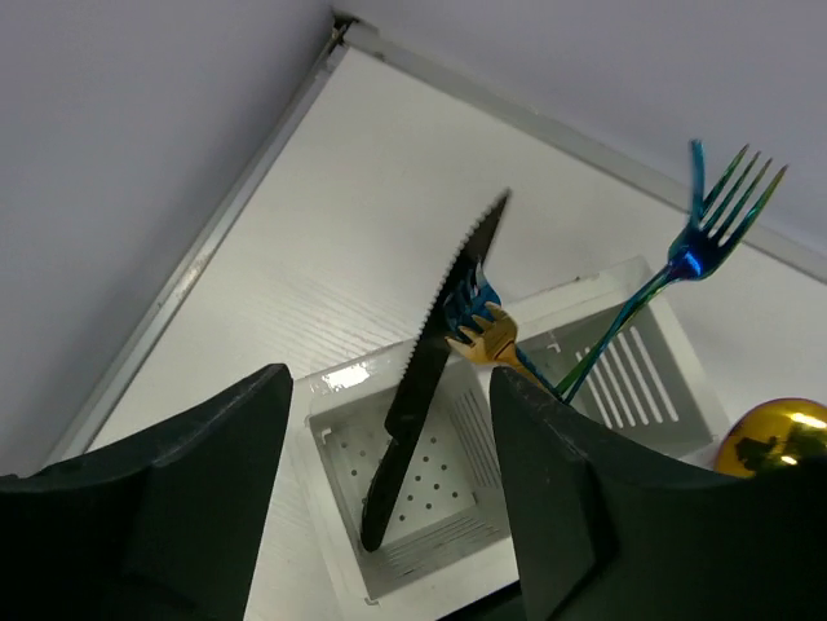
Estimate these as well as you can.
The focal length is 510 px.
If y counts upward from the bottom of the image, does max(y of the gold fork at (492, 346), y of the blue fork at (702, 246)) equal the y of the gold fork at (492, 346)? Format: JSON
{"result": "no"}
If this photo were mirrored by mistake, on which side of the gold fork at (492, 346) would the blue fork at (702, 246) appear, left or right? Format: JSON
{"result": "left"}
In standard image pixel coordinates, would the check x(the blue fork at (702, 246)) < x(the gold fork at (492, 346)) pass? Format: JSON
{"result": "no"}
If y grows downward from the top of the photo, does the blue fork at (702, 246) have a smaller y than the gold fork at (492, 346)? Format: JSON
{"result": "yes"}
